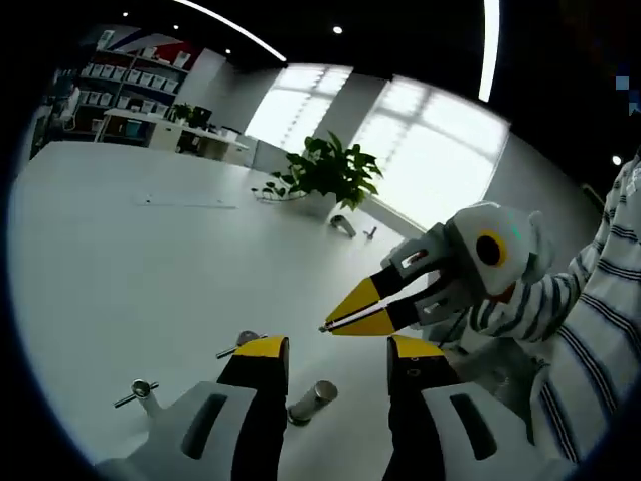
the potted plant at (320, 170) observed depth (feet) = 3
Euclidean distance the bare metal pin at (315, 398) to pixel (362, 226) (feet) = 4
